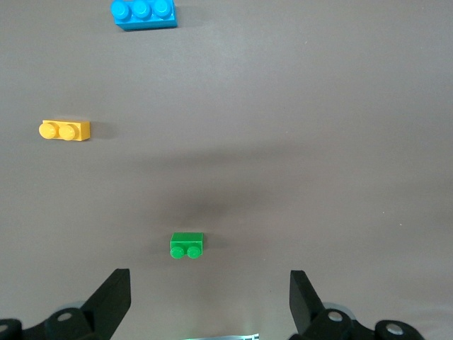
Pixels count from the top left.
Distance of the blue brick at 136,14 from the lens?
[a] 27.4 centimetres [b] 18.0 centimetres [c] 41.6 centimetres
c
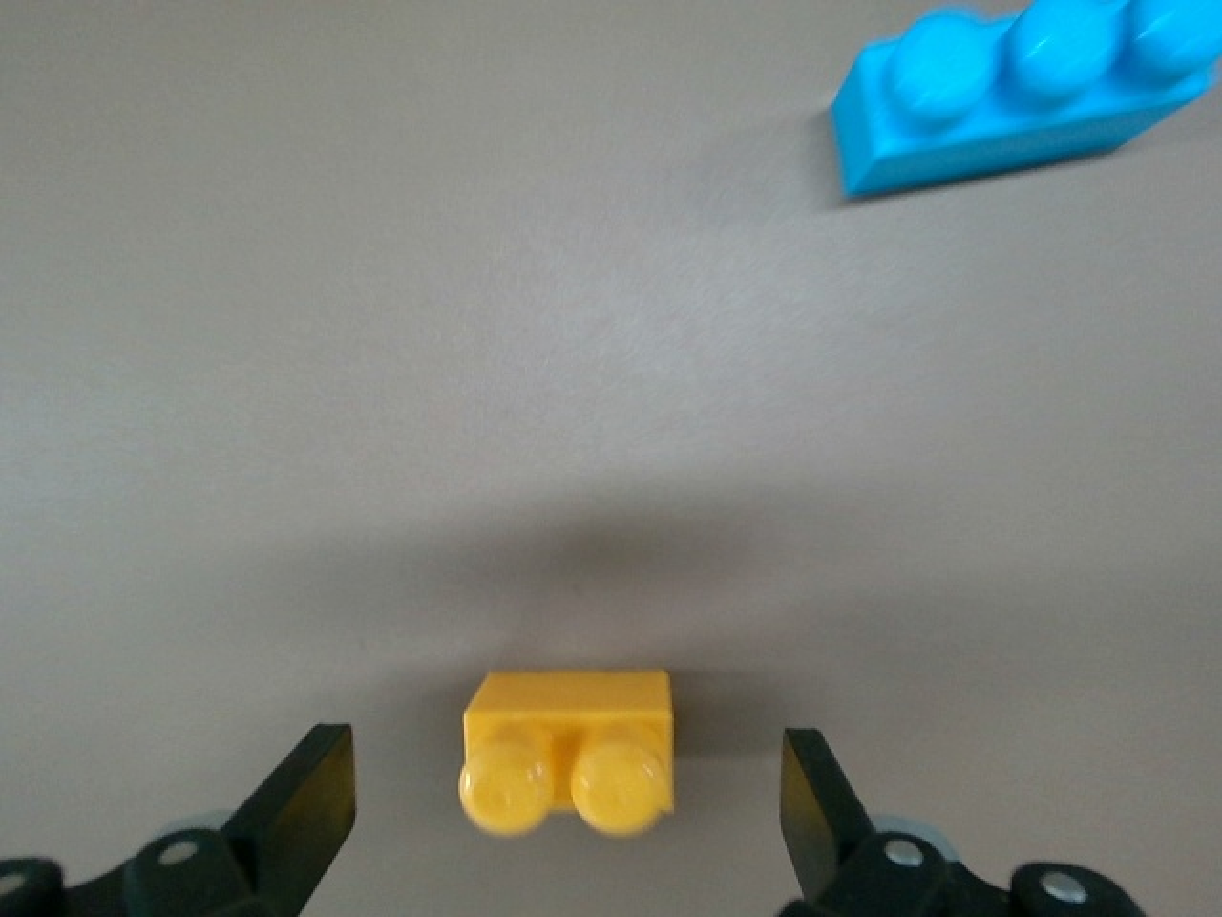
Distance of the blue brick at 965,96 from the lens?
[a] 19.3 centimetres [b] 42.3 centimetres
a
